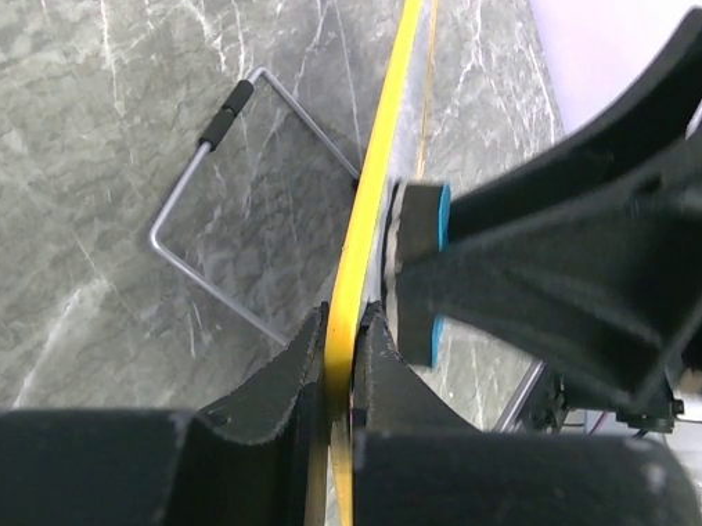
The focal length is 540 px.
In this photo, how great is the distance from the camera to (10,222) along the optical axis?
240 mm

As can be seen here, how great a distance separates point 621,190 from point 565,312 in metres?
0.04

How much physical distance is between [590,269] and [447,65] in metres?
0.41

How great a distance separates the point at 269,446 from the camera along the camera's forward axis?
4.7 cm

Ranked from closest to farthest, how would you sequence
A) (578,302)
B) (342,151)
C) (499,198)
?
1. (578,302)
2. (499,198)
3. (342,151)

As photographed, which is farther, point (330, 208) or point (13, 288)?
point (330, 208)

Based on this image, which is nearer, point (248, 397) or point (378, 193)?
point (248, 397)

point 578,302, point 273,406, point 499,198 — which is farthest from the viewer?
point 499,198

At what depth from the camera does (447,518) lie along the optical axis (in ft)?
0.10

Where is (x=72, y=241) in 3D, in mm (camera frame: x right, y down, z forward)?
(-131, -10, 258)

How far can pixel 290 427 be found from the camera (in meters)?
0.07

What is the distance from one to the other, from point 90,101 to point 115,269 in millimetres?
83

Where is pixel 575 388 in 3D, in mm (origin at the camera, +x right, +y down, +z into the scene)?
(257, 144, 612)

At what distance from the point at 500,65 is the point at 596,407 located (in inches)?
15.89

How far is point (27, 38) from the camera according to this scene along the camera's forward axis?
0.25 meters

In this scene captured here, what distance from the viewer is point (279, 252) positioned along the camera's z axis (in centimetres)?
34.8

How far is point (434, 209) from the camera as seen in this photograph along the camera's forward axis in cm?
17.2

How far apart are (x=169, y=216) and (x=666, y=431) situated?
1.702ft

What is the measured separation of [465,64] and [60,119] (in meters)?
0.40

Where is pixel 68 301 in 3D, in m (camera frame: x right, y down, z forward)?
(-0.131, 0.018, 0.255)

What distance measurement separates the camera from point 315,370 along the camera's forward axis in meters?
0.10

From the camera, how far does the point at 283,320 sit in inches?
13.64

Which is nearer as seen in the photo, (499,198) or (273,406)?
(273,406)
